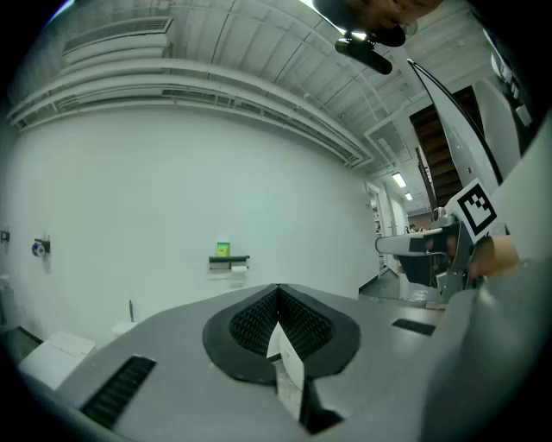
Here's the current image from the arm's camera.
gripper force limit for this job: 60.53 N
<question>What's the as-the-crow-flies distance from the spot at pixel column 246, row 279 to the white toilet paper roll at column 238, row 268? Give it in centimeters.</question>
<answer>approx. 16.8 centimeters</answer>
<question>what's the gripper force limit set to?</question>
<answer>The gripper force limit is 60.53 N.</answer>
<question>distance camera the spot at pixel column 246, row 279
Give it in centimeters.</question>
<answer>approx. 101.0 centimeters</answer>
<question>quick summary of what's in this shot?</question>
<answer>A fisheye gripper view of a room with a pale wall, a small wall holder with a green pack on it, overhead pipes, and some equipment and part of a person at the right.</answer>
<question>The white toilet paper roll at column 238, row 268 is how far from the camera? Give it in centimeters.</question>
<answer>approx. 90.8 centimeters</answer>
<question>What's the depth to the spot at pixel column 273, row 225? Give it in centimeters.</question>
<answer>approx. 124.4 centimeters</answer>
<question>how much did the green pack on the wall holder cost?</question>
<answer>Can't tell the price from the photo.</answer>
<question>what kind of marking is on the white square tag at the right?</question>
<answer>black-and-white fiducial-style pattern</answer>
